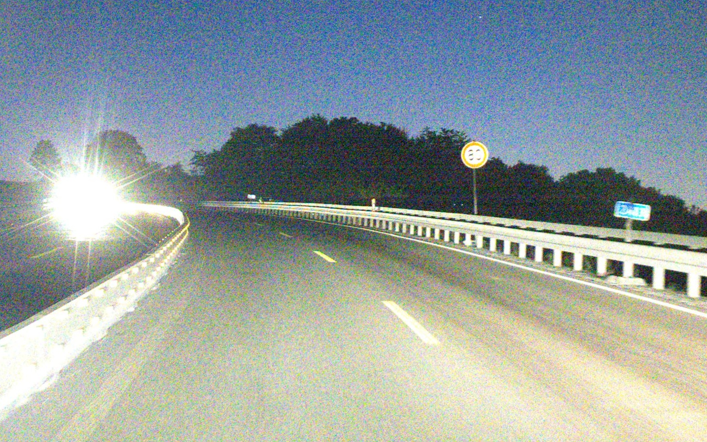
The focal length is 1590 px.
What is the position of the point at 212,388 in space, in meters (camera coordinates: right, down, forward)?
(-1.08, 1.27, 12.13)

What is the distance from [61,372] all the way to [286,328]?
5.18m

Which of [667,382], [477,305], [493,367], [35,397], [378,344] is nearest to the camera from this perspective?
[35,397]

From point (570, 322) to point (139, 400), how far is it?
26.2 ft

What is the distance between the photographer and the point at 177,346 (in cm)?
1517

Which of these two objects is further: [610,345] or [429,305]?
[429,305]

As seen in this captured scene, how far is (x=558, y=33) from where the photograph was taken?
147 ft

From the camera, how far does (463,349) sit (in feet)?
49.6

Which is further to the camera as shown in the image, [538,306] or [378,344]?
[538,306]

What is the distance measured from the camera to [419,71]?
4530 cm

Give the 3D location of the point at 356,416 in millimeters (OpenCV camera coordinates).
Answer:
(22, 1298, 10608)

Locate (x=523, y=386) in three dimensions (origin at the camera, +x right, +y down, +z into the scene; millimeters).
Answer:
(1315, 1268, 12300)

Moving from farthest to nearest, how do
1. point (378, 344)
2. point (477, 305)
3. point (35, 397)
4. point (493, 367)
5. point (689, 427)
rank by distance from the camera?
1. point (477, 305)
2. point (378, 344)
3. point (493, 367)
4. point (35, 397)
5. point (689, 427)

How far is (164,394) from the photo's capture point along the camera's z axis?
11.7 metres

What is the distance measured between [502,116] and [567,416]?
34746 mm

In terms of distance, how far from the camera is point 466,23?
147 ft

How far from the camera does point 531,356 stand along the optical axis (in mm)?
14611

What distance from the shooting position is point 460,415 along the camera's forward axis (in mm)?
10804

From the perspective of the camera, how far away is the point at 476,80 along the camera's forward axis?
45.1 m

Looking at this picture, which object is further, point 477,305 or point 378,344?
point 477,305

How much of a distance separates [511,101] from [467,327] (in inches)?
1100

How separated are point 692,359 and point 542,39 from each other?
3102 centimetres

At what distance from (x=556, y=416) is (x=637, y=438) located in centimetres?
87
